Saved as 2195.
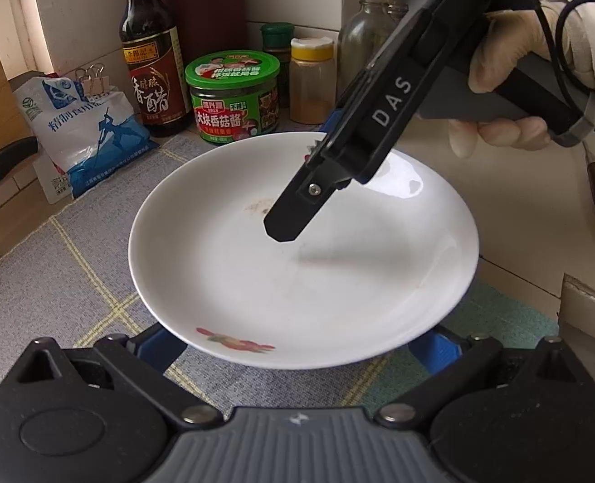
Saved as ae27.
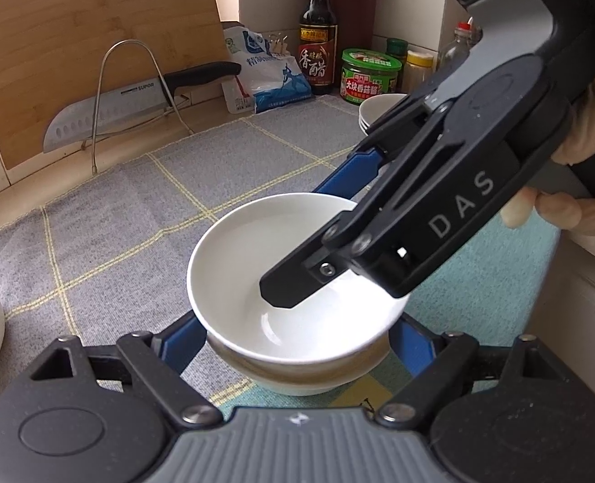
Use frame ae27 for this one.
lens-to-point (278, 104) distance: 505 millimetres
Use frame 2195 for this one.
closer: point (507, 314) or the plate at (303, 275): the plate at (303, 275)
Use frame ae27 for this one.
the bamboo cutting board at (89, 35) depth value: 304 millimetres
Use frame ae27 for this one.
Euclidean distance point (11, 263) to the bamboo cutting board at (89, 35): 288 millimetres
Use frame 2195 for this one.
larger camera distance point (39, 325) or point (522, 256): point (522, 256)
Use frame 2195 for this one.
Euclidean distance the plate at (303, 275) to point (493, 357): 104 millimetres
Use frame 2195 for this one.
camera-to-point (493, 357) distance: 80 millimetres
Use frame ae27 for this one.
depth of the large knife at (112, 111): 358 millimetres
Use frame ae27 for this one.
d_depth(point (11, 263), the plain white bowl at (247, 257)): 81 millimetres
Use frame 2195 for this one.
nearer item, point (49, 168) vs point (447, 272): point (447, 272)
